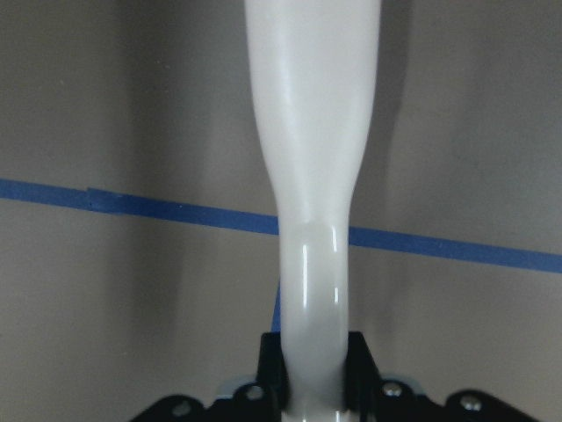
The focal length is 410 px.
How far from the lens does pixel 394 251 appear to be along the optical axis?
20.1 cm

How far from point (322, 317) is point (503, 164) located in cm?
11.6

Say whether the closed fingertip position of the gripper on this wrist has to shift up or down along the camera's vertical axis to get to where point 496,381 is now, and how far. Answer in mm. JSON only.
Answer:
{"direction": "down", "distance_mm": 38}

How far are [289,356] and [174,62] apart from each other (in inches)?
4.95

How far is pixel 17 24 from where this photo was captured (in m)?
0.166

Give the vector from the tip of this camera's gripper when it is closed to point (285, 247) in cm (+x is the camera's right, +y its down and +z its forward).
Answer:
(-1.1, -4.7, -2.4)

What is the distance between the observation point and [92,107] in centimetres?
17.8

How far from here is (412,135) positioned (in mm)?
181

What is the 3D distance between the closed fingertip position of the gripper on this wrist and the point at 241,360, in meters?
0.076

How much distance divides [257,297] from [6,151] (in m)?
0.137

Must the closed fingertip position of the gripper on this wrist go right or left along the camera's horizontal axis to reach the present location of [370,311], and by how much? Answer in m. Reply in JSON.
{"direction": "right", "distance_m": 0.033}

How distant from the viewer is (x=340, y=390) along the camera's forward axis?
138 millimetres

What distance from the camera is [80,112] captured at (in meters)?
0.179

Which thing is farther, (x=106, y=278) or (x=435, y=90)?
(x=106, y=278)

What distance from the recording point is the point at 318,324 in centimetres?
13.3

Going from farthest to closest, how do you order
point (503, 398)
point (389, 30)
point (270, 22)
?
point (503, 398) > point (389, 30) > point (270, 22)

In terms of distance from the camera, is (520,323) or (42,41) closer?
(42,41)

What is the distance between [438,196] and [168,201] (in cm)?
12.8

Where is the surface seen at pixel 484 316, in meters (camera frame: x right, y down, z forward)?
(0.104, 0.057, 0.214)

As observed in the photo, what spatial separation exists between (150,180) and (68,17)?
74mm

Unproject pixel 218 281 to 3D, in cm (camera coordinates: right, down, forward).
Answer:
(-3.5, 3.7, 20.7)

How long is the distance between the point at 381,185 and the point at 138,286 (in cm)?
13.2

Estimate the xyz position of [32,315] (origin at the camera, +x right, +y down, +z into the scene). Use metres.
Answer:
(-0.135, 0.057, 0.215)

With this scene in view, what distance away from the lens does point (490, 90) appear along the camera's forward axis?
174 millimetres

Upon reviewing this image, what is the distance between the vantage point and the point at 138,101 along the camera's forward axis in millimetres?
177

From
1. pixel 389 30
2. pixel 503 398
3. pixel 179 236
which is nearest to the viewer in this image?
pixel 389 30

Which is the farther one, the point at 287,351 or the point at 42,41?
the point at 42,41
